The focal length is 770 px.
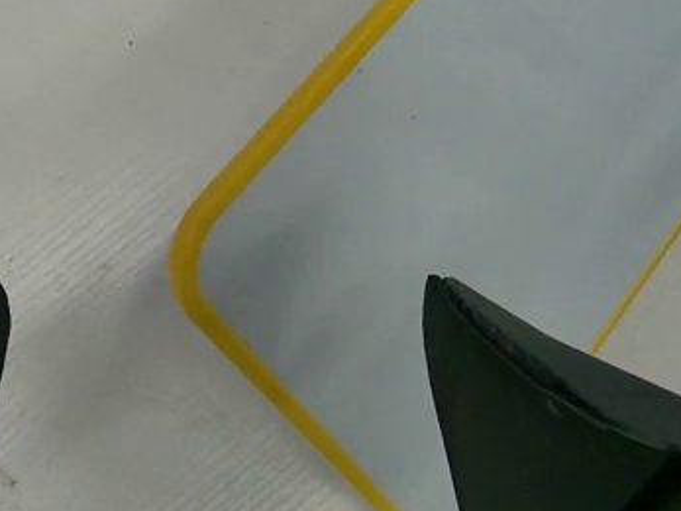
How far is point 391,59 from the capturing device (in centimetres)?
20.5

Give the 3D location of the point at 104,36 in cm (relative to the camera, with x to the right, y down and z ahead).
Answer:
(-10.4, -9.7, 32.6)

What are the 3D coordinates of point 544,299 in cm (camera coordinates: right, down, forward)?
(7.7, 1.6, 30.9)

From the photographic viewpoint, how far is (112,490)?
31.2 cm

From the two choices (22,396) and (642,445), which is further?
(22,396)

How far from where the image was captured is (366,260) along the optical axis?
22.8 centimetres

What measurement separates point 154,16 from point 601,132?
0.19 meters

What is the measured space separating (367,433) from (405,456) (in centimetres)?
3.0

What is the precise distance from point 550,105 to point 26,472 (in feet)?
0.80

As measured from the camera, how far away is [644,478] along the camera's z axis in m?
0.08

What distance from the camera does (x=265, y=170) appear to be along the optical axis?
0.606ft

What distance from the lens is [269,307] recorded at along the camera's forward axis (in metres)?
0.20

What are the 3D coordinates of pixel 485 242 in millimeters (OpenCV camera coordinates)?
(48, -5, 270)

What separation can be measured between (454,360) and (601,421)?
0.160 ft

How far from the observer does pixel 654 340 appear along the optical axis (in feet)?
1.26

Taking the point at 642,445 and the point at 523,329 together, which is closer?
the point at 642,445

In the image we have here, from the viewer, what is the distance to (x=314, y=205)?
0.20m

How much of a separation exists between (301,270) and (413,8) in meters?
0.07

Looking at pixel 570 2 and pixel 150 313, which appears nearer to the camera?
pixel 570 2

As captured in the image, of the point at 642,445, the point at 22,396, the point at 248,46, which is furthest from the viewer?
the point at 248,46

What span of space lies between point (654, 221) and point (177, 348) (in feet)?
0.68

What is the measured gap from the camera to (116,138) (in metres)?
0.32

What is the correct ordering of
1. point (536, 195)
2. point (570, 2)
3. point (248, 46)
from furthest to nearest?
point (248, 46) > point (536, 195) > point (570, 2)
